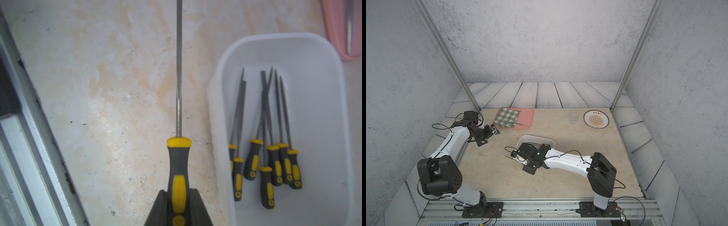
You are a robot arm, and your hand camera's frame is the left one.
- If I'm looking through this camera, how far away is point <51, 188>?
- Approx. 6.8 in
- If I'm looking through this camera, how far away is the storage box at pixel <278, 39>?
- Approx. 5.5 in
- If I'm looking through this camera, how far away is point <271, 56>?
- Approx. 6.9 in
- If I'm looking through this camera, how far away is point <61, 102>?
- Approx. 6.9 in
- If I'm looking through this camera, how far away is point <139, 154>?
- Approx. 7.4 in
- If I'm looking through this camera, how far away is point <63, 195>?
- Approx. 6.8 in
